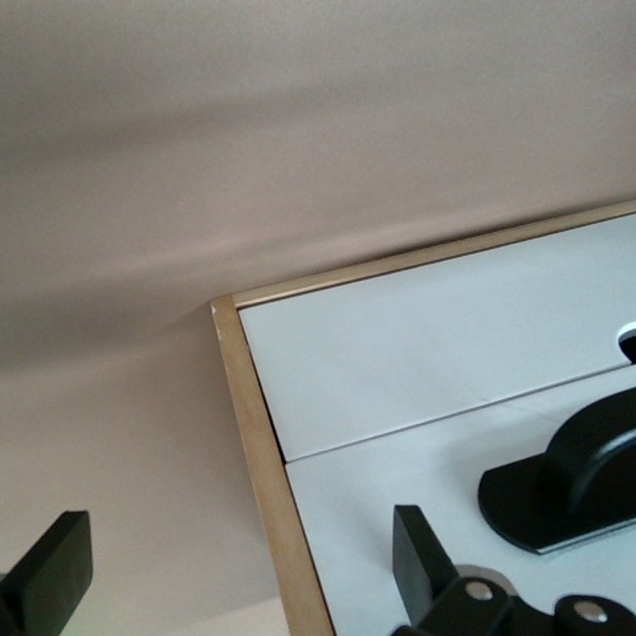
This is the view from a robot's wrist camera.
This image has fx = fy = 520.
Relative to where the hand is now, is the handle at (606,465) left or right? right
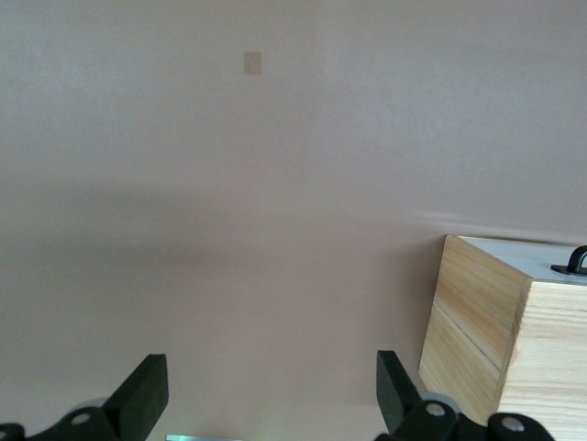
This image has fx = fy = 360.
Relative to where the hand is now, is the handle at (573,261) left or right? right
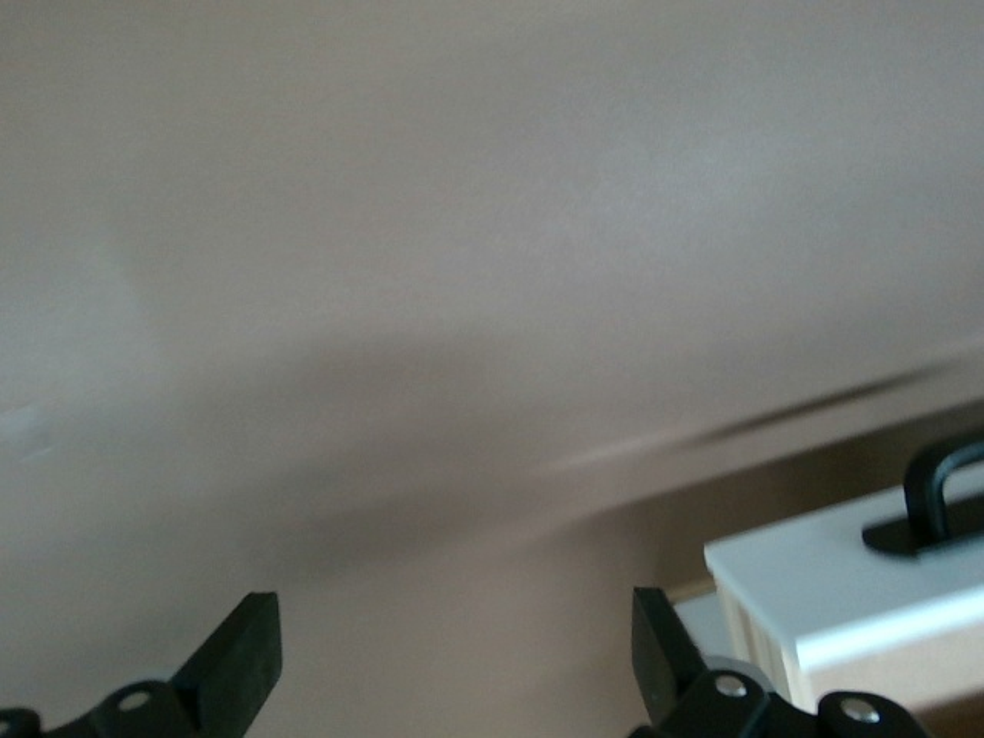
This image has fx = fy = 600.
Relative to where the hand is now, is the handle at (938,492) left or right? right
